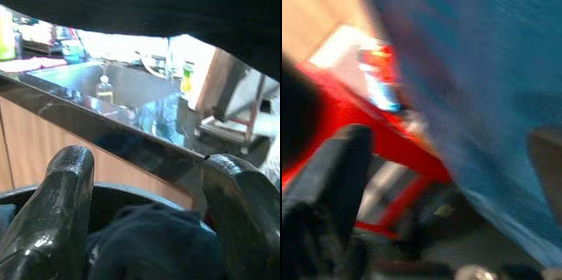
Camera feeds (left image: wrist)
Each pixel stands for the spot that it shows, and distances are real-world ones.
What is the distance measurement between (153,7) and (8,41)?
1138 millimetres

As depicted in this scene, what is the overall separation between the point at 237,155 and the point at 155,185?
209 mm

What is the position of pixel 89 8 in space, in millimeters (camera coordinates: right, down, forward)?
(-27, -70, 142)

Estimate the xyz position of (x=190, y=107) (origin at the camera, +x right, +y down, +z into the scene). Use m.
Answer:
(0.136, -0.088, 0.745)

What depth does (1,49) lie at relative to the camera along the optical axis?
1.06 metres

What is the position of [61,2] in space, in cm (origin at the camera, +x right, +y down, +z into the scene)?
(-4.3, -7.6, 14.5)

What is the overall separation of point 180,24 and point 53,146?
0.84 metres

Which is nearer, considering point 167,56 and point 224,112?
point 224,112

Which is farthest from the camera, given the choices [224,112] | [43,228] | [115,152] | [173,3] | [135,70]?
[135,70]

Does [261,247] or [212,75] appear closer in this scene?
[261,247]

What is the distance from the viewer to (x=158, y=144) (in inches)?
23.36

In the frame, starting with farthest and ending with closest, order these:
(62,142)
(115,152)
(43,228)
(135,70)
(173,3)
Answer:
(135,70), (62,142), (115,152), (173,3), (43,228)

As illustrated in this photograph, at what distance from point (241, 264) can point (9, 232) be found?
5.8 centimetres

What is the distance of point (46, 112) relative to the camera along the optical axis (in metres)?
0.85

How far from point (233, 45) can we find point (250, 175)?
0.09m

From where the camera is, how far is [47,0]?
0.15 m

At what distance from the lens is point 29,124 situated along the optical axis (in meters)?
0.95

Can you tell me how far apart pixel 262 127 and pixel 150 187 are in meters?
0.28

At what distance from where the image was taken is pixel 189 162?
55.6cm

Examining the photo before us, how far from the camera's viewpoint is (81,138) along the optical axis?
79.2 centimetres

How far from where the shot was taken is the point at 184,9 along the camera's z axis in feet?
0.41

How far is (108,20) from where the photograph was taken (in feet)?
0.47

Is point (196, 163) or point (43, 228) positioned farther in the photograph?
point (196, 163)
